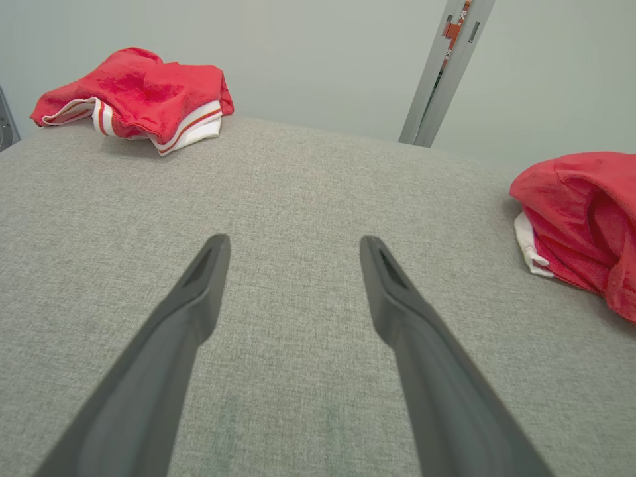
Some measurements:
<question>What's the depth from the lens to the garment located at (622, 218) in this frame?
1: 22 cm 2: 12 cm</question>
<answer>1</answer>
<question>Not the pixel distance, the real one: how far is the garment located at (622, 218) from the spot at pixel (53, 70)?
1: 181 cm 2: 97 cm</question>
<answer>2</answer>
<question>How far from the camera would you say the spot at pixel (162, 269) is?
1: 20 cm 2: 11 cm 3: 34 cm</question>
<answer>1</answer>
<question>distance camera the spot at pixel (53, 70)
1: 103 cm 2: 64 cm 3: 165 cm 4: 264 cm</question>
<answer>2</answer>
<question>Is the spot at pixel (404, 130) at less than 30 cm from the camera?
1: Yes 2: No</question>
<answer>2</answer>
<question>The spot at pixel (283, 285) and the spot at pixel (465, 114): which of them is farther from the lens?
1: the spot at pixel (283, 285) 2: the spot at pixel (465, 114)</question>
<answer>2</answer>
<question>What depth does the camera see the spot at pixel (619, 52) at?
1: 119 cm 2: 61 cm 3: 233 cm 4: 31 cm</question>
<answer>2</answer>
